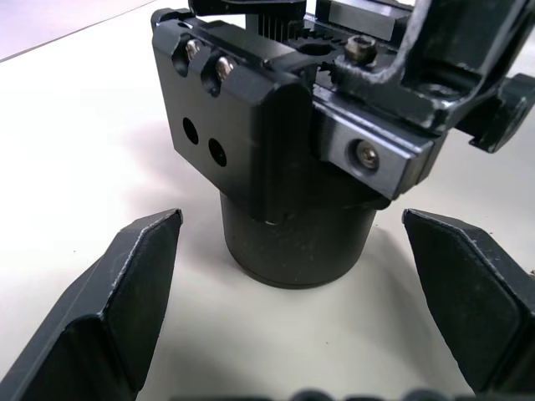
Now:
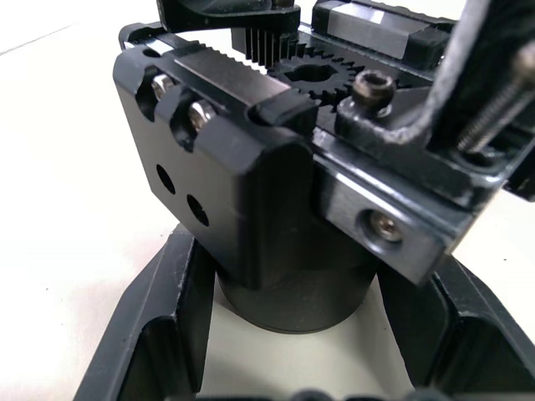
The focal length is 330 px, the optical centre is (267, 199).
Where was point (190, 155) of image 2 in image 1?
[215, 100]
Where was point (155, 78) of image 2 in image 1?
[189, 42]
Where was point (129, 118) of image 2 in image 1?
[162, 78]
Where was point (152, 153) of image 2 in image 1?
[180, 108]
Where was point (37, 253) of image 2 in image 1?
[68, 212]
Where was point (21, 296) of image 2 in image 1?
[55, 245]
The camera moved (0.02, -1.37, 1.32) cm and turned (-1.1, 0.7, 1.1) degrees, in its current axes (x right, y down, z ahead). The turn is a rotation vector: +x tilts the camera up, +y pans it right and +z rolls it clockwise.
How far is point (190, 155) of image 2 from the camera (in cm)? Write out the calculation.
Same point in image 1: (215, 100)
Lens distortion: small
Corrected for the turn = (215, 100) rotated by (1.1, -0.7, -1.1) degrees = (209, 94)
Parallax in y = 94 - 155 = -61 px
Pixels from centre = 94 - 199 = -105 px
Depth = (focal length × move down - pixels from centre × move ahead) / parallax = (330 × (-1.37) - (-105) × 1.32) / (-61) = (-452.1 - (-138.6)) / (-61) = -313.5 / (-61) = 5.1 cm
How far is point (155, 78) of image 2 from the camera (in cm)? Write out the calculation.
Same point in image 1: (189, 42)
Lens distortion: small
Corrected for the turn = (189, 42) rotated by (1.1, -0.7, -1.1) degrees = (181, 35)
Parallax in y = 35 - 78 = -43 px
Pixels from centre = 35 - 199 = -164 px
Depth = (focal length × move down - pixels from centre × move ahead) / parallax = (330 × (-1.37) - (-164) × 1.32) / (-43) = (-452.1 - (-216.48)) / (-43) = -235.62 / (-43) = 5.5 cm
